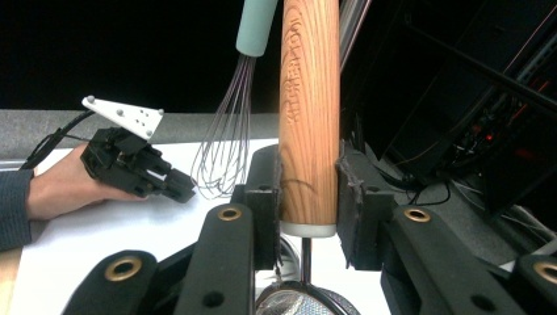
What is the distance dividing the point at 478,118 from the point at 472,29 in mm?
650

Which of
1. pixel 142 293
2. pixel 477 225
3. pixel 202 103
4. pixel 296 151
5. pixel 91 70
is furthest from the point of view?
pixel 477 225

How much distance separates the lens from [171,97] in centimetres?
134.3

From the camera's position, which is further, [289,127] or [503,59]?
[503,59]

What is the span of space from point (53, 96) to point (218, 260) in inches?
56.32

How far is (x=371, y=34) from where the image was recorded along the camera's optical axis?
1.329 m

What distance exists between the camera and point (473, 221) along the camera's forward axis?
1.593 m

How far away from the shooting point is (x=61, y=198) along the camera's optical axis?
1.066 ft

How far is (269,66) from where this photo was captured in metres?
1.463

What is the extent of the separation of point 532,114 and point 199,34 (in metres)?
1.823

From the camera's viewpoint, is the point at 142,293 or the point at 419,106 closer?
the point at 142,293

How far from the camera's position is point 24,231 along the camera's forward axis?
30.9 centimetres

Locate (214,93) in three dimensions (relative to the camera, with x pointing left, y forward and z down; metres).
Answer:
(0.311, 1.416, -0.320)

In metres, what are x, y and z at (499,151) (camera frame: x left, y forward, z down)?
(-1.370, 1.741, -0.040)

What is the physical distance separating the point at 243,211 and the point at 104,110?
10.96 inches

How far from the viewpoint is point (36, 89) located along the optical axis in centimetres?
109.9

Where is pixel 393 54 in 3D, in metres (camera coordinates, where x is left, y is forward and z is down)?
(-0.553, 1.352, -0.495)

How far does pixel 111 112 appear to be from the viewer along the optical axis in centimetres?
29.3

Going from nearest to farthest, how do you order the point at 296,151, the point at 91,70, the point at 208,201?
the point at 296,151 < the point at 208,201 < the point at 91,70

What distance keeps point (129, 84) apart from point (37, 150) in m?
0.983

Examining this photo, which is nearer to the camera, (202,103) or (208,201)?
(208,201)

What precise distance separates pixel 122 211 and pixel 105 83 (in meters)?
1.020

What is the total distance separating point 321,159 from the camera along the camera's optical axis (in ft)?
0.309
